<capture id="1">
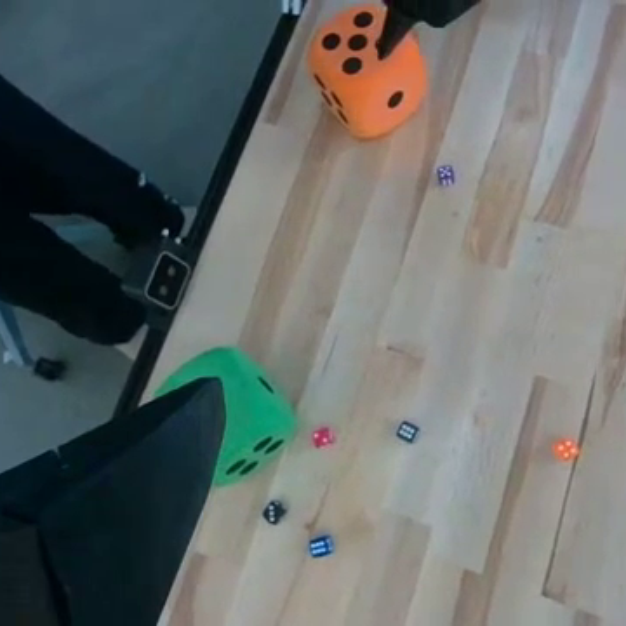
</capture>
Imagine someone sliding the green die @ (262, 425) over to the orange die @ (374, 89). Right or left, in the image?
right
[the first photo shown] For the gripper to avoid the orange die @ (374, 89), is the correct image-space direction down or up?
down
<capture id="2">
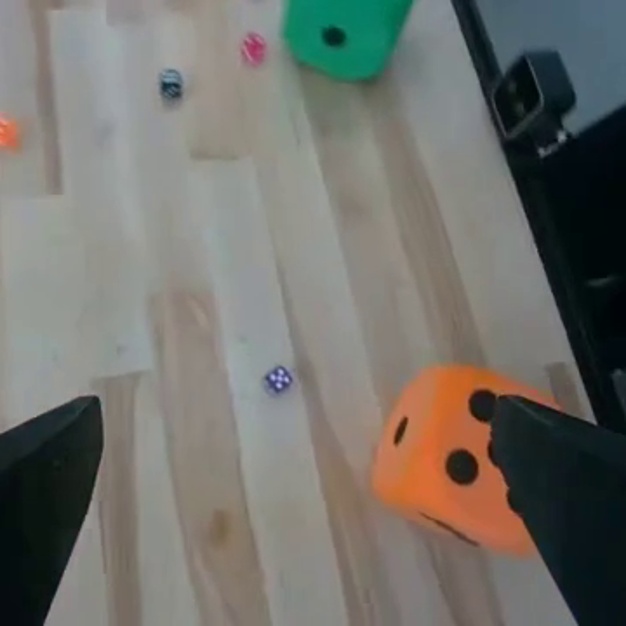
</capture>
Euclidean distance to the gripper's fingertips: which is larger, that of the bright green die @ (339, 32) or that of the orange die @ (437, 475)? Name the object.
bright green die
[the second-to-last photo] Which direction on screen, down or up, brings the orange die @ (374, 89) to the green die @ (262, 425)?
down
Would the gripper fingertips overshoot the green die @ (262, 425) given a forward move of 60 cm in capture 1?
Yes
